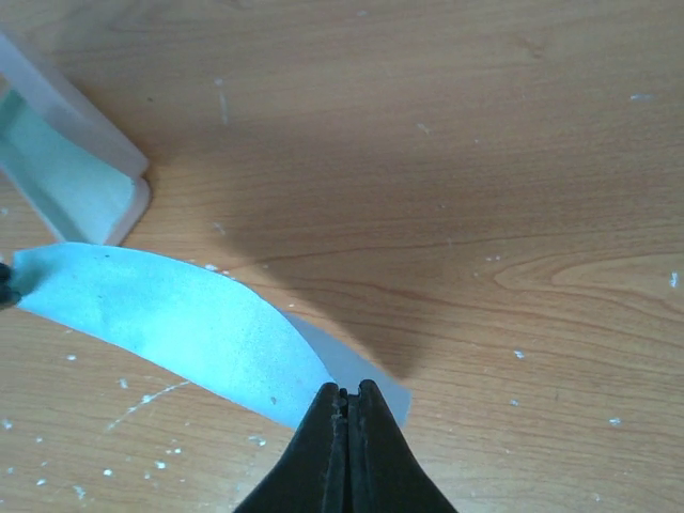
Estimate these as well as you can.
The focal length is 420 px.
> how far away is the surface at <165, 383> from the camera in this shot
About 0.260 metres
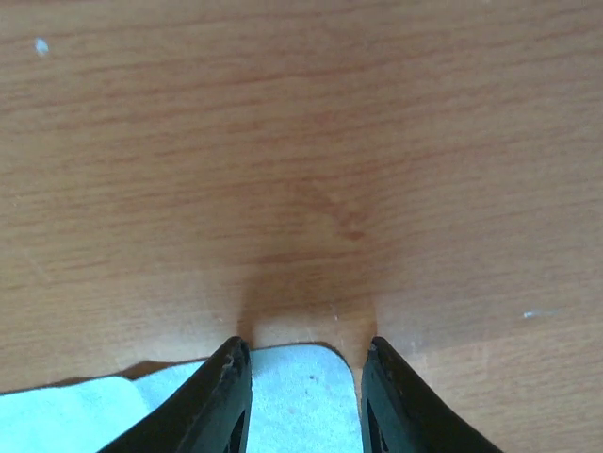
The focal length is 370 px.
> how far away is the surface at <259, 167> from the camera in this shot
About 0.085 metres
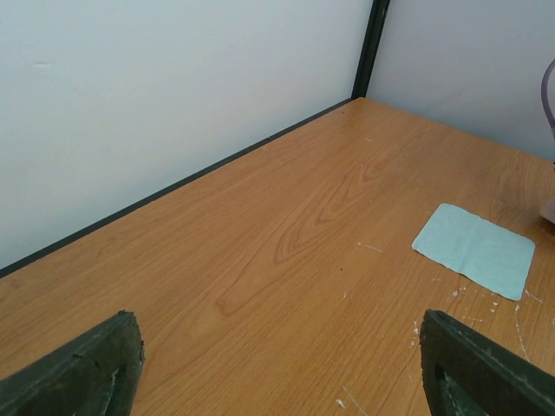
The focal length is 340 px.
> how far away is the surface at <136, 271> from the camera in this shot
About 0.377 metres
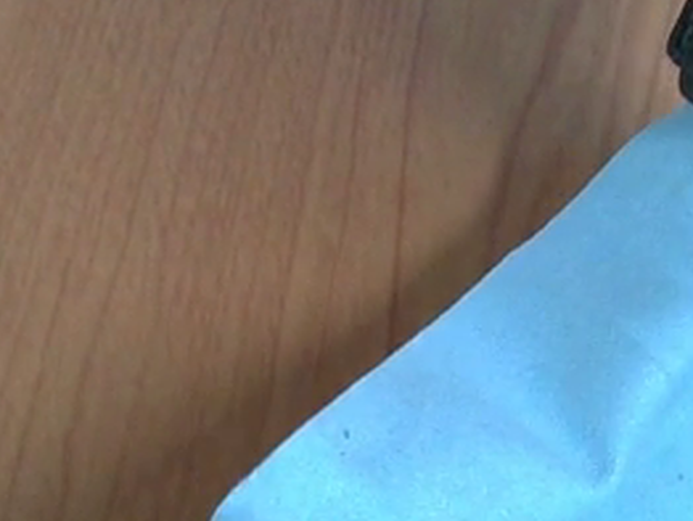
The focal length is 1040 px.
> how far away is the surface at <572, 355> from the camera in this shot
About 0.152 metres
